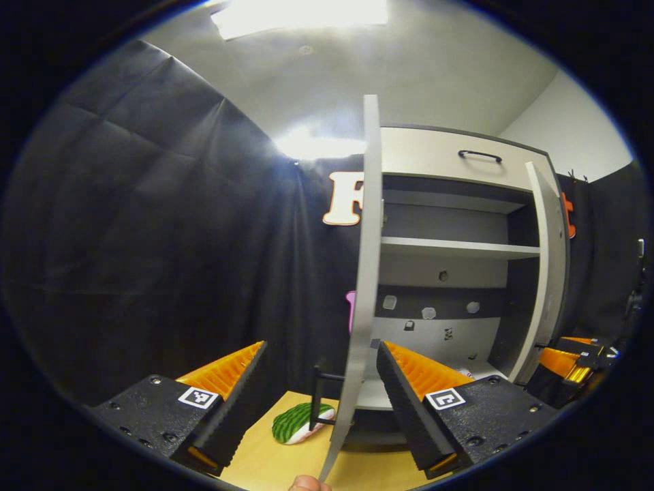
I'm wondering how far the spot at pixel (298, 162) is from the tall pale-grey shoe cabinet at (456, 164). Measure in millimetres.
Straight line: 971 mm.

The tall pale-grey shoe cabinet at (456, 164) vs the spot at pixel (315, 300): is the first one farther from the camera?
Nope.

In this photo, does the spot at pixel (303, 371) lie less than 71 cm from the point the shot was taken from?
Nope.

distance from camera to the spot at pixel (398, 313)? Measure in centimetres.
Depth: 63.7 cm.

